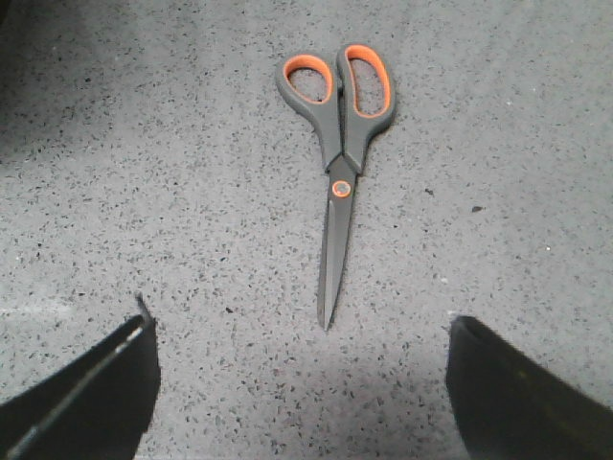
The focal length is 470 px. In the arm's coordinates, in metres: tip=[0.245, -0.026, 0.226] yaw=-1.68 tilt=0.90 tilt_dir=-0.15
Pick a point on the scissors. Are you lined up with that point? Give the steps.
Scissors: pixel (343, 141)
Where the gripper would land if lowered straight down: (303, 418)
Offset right in the image ≈ 0.028 m
Offset up in the image ≈ 0.156 m
Image right, in the arm's axes = (cos(yaw), sin(yaw)) = (cos(-1.68), sin(-1.68)) = (-0.109, -0.994)
Image up, in the arm's axes = (-sin(yaw), cos(yaw)) = (0.994, -0.109)
Move = offset right × image right + offset up × image up = 0.028 × (-0.109, -0.994) + 0.156 × (0.994, -0.109) = (0.152, -0.045) m
Goal = tip + move = (0.245, -0.026) + (0.152, -0.045) = (0.397, -0.071) m
Distance to move = √(0.152² + (-0.045)²) = 0.159 m
Lined up (within 0.02 m)? 0.159 ≥ 0.02, so no
